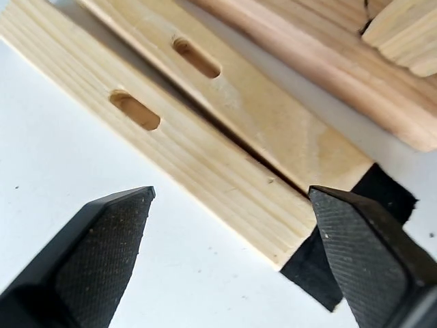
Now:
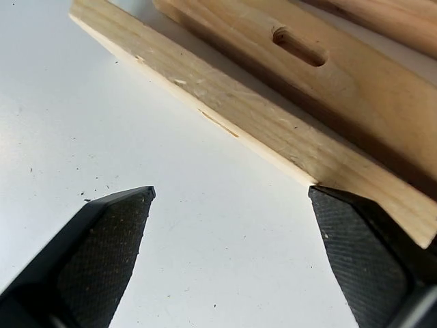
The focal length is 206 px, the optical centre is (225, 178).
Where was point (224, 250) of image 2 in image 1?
hidden
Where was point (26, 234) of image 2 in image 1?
out of view
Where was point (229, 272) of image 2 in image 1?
hidden
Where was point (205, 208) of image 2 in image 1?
hidden
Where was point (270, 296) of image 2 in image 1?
[147, 298]
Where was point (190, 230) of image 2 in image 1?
hidden
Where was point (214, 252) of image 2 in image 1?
hidden
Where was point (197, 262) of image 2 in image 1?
hidden
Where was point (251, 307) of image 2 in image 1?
[126, 310]
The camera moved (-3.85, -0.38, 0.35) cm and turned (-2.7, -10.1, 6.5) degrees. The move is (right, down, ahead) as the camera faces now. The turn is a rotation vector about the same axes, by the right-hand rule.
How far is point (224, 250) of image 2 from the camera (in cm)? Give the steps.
Same point in image 1: hidden, so can't triangulate
Depth ~ 12.2 cm
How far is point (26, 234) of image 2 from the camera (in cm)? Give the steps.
Same point in image 1: out of view, so can't triangulate
Depth ~ 14.9 cm
